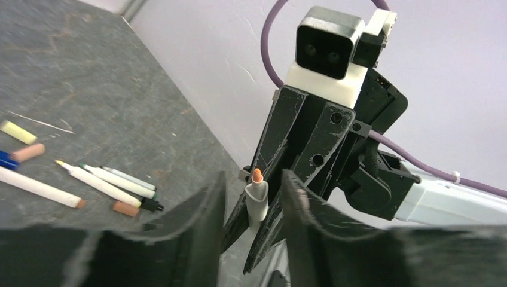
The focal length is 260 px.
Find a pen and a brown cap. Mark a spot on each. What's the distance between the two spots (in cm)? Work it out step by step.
Pen: at (78, 173), depth ≈ 31.8 cm
Brown cap: at (122, 207), depth ≈ 33.8 cm
Gap in the image plane ≈ 6.5 cm
Depth gap = 33.8 - 31.8 = 2.0 cm
Straight-line distance = √(gap in the image plane² + depth gap²) = √(6.5² + 2.0²) = 6.8 cm
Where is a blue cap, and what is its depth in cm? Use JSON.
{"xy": [8, 164], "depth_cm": 26.6}
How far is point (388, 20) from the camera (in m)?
0.183
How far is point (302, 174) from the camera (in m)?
0.175
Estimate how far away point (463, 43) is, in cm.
52.4
